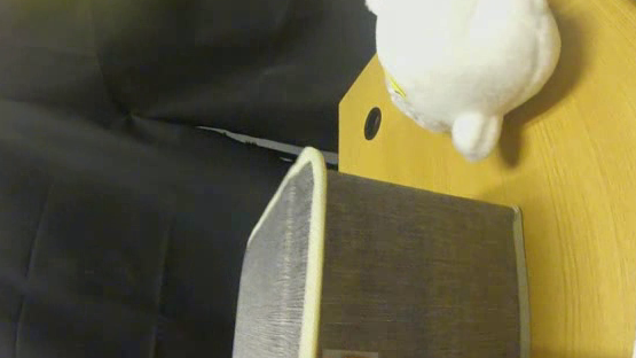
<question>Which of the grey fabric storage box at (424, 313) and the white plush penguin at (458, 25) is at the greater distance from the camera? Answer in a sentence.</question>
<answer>Of the grey fabric storage box at (424, 313) and the white plush penguin at (458, 25), the more remote from the camera is the white plush penguin.</answer>
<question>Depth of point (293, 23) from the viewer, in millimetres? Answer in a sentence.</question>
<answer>From the viewpoint of this photo, point (293, 23) is 636 mm away.</answer>
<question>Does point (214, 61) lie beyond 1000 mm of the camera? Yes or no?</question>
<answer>No.</answer>
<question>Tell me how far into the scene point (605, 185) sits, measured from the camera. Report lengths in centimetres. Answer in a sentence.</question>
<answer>From where the picture was taken, point (605, 185) is about 19.4 cm away.</answer>
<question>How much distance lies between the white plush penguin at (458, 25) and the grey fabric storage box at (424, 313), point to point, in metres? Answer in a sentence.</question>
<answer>The estimated distance from the grey fabric storage box at (424, 313) to the white plush penguin at (458, 25) is 0.206 m.</answer>
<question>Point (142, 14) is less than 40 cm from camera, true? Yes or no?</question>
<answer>No.</answer>
